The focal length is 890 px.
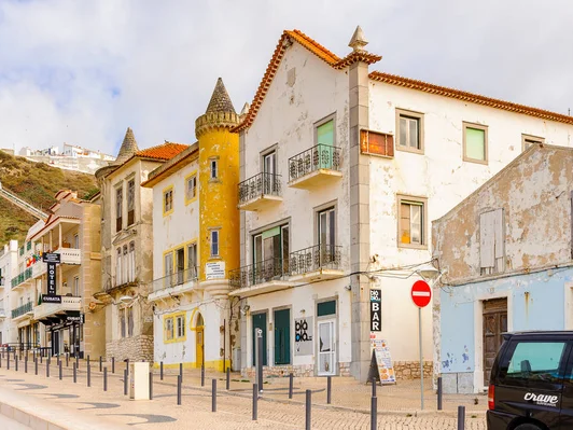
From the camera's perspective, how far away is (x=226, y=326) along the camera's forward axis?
36.4 m

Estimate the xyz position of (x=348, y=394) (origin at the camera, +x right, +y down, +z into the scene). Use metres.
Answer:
(1.68, 4.89, 24.27)

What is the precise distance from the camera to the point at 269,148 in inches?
1342

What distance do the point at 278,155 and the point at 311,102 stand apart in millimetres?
2920

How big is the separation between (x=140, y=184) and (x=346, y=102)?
18.7 meters

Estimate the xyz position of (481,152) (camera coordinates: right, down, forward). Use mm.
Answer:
(7074, -2261, 32342)

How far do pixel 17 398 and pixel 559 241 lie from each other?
12517 millimetres

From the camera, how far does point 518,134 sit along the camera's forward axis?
3317 cm

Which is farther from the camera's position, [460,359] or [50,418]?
[460,359]

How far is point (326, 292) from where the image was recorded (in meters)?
30.1

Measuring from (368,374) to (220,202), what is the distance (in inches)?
473

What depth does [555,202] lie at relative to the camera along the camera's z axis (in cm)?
2079

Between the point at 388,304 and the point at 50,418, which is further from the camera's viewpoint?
the point at 388,304

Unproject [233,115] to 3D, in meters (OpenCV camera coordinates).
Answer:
(-2.24, -4.16, 37.39)

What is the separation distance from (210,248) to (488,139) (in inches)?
480

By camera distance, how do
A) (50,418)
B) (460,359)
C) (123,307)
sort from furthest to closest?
(123,307)
(460,359)
(50,418)

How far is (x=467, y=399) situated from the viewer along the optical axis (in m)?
21.6

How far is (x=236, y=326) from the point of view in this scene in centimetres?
3642

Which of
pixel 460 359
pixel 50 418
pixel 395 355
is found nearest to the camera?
pixel 50 418

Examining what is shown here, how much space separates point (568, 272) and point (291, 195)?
13970 millimetres

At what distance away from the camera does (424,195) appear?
3053cm

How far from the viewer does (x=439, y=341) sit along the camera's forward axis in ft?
78.8

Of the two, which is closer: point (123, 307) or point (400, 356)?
point (400, 356)
